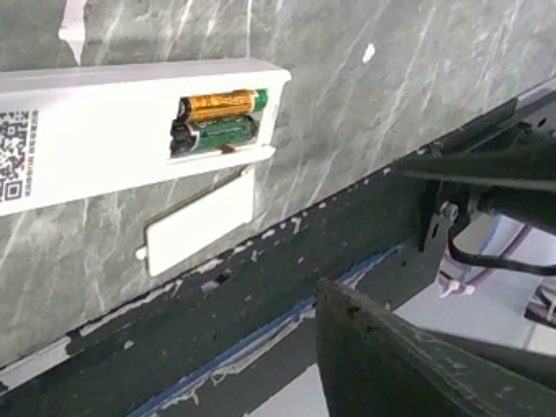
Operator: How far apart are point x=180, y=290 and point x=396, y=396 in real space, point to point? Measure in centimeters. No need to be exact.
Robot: 20 cm
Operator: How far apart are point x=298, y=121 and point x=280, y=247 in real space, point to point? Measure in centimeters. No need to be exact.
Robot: 7 cm
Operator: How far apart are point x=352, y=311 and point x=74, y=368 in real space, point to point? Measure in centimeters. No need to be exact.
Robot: 17 cm
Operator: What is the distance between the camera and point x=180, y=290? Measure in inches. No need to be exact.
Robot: 12 in
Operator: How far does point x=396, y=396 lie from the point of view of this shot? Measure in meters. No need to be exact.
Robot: 0.11 m
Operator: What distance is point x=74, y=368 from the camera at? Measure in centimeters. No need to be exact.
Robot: 26 cm
